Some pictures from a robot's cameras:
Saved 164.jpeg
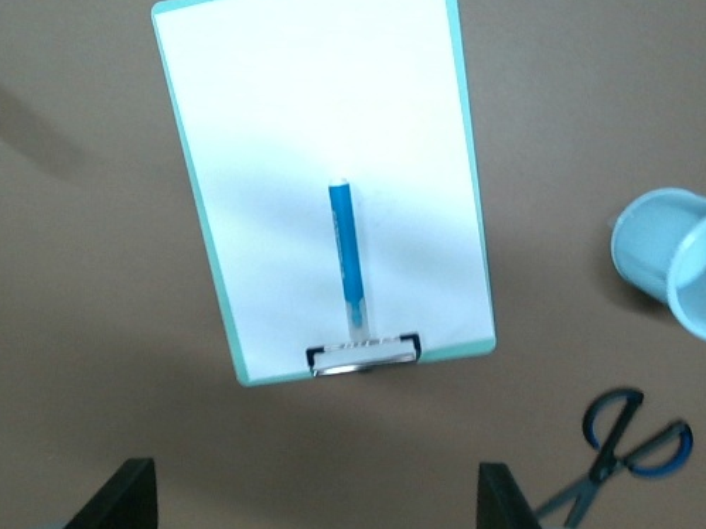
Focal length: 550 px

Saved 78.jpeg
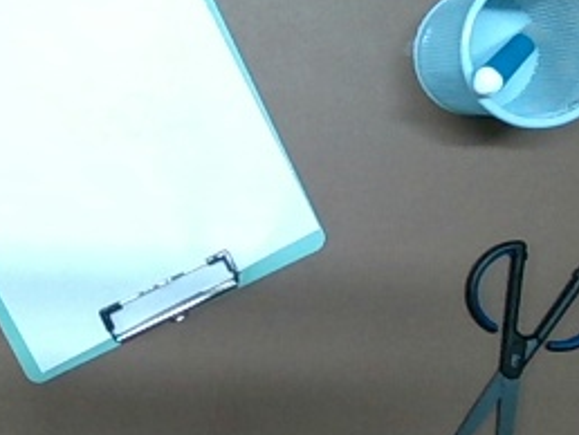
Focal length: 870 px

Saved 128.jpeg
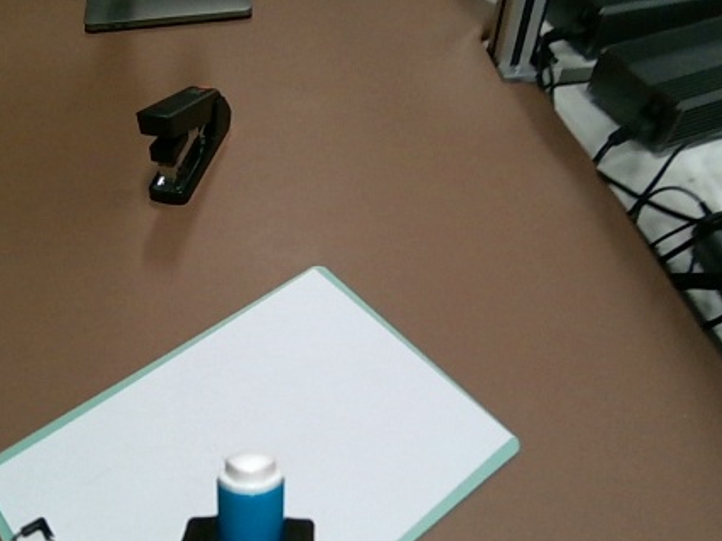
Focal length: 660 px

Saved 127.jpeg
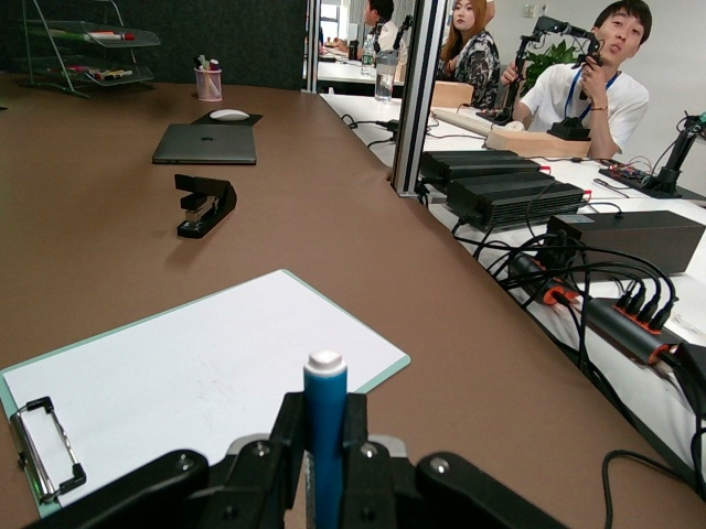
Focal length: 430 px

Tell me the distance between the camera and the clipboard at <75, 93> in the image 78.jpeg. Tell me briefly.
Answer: That's 0.552 m.
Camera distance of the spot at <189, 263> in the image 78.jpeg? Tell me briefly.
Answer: It's roughly 0.574 m from the lens.
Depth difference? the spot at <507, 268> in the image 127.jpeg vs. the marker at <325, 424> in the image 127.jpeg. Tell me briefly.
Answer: Around 0.447 m deeper.
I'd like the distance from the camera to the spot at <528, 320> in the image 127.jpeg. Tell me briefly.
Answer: About 0.515 m.
